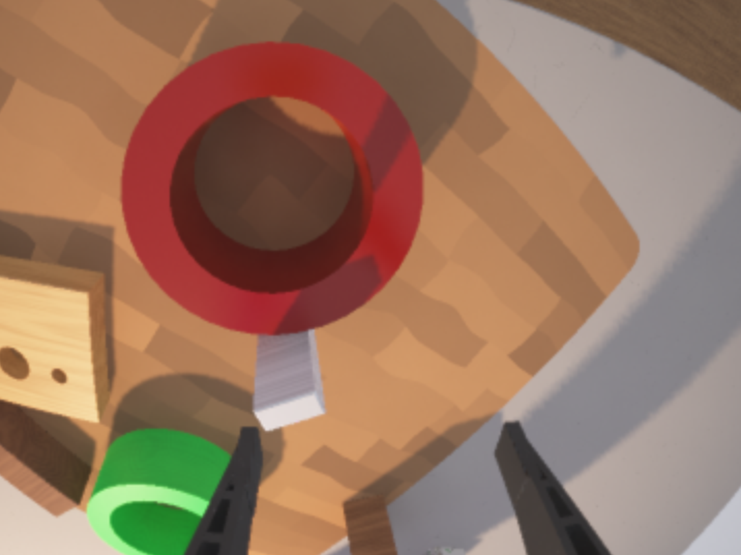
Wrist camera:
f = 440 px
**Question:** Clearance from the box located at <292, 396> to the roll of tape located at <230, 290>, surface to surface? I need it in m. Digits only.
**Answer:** 0.006

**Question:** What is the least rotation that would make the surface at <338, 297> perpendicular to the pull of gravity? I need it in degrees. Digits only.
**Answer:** 0

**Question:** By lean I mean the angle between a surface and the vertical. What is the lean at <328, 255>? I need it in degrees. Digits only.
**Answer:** 0

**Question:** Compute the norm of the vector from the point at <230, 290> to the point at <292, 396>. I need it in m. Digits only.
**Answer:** 0.048

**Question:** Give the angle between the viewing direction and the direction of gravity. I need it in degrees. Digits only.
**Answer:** 27

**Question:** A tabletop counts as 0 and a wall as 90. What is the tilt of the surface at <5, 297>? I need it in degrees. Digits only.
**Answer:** 0

